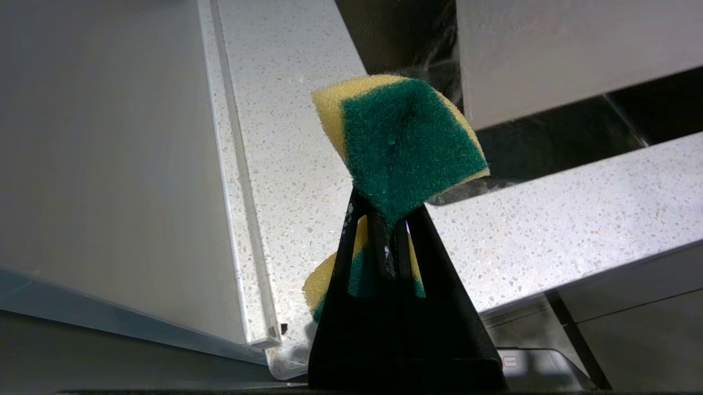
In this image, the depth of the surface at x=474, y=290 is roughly 29.3 cm.
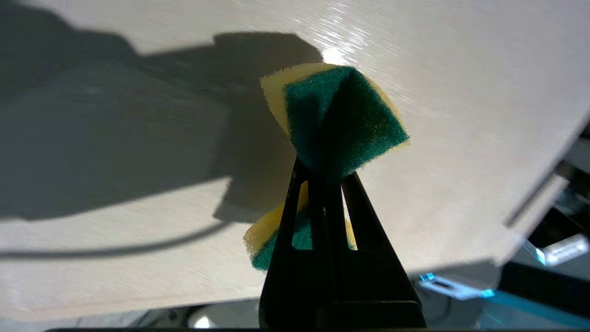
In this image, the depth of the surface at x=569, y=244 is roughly 27.1 cm.
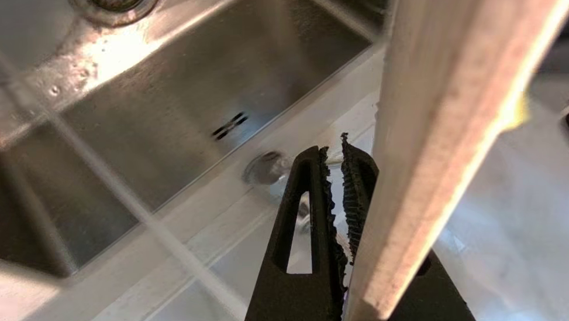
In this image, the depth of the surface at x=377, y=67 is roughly 56.0 cm.
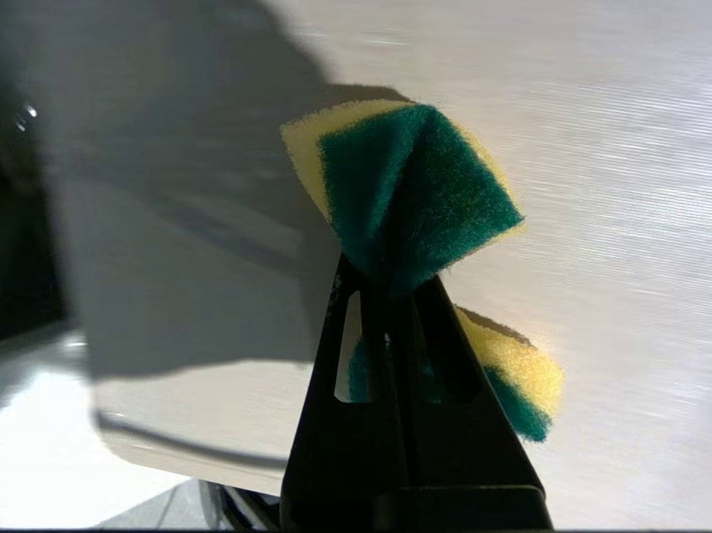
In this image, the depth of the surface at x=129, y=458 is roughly 21.7 cm.
